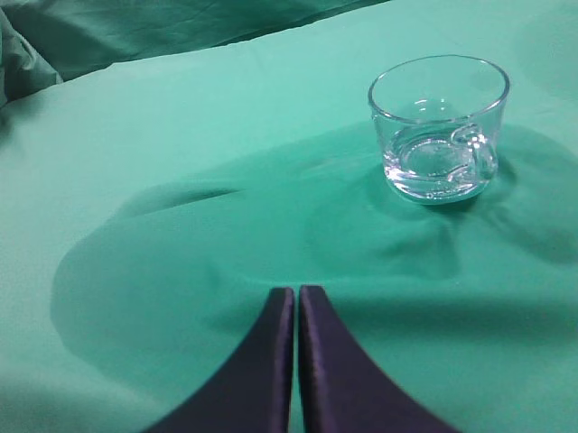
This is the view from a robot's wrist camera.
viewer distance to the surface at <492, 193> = 31.5 centimetres
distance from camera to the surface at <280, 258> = 31.2 centimetres
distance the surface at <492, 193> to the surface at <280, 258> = 15.7 centimetres
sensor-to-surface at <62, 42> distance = 68.2 centimetres
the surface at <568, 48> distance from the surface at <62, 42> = 67.1 centimetres
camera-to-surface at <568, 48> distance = 44.4 centimetres
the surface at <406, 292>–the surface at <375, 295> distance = 1.9 centimetres
